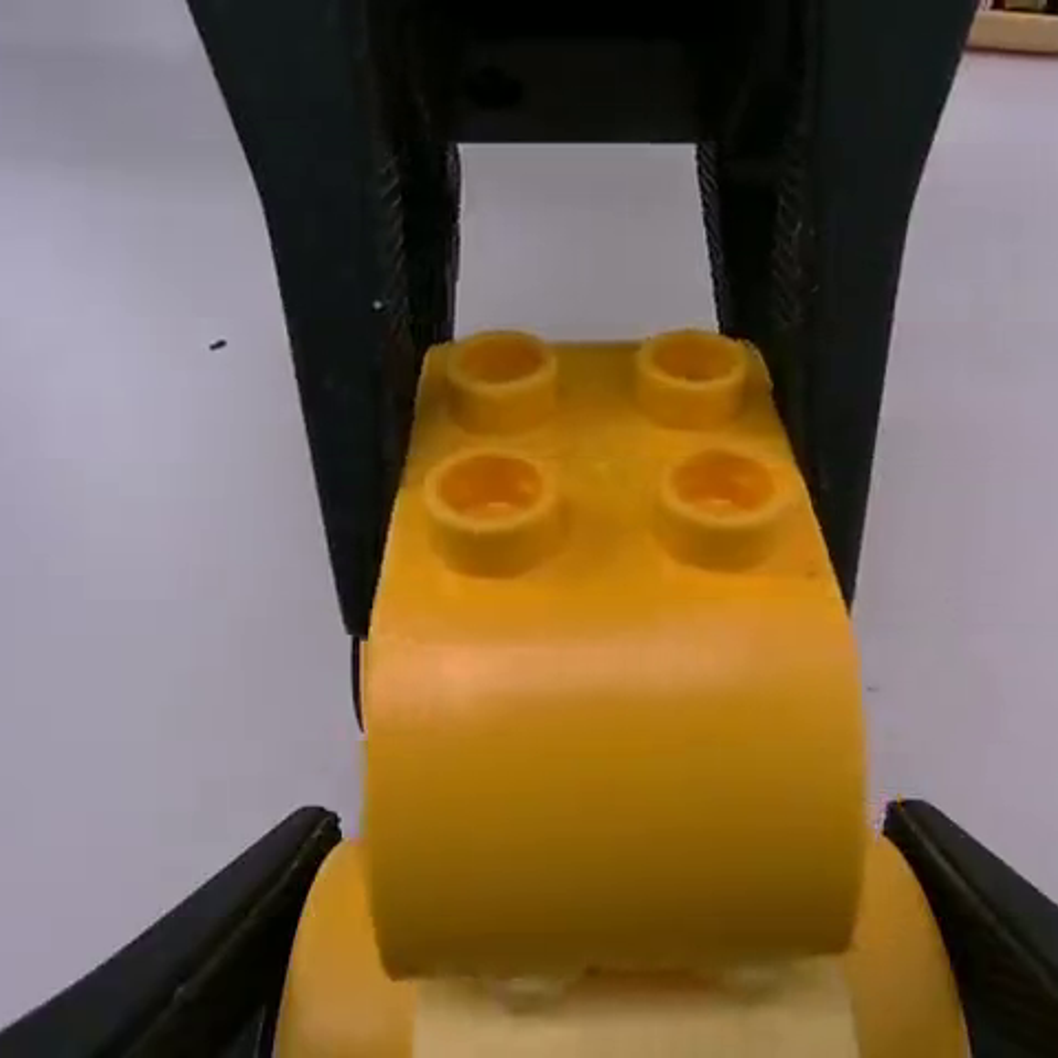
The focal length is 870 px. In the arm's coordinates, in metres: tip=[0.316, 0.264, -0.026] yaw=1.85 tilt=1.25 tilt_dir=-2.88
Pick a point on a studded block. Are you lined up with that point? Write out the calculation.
Studded block: at (616, 781)
Going straight down, the gripper lands at: (624, 856)
Gap right in the image ≈ -0.002 m
Gap up in the image ≈ -0.012 m (as if seen from straight overhead; perspective puts the point's pixel above the landing spot)
Image right, in the arm's axes = (cos(yaw), sin(yaw)) = (cos(1.85), sin(1.85)) = (-0.276, 0.961)
Image up, in the arm's axes = (-sin(yaw), cos(yaw)) = (-0.961, -0.276)
Move = gap right * image right + gap up * image up = -0.002 * (-0.276, 0.961) + (-0.012) * (-0.961, -0.276) = (0.012, 0.001) m
New position = tip + move = (0.316, 0.264) + (0.012, 0.001) = (0.328, 0.265) m
Distance to move = sqrt(0.012^2 + 0.001^2) = 0.012 m
Lined up (within 0.02 m)? 0.012 < 0.02, so yes
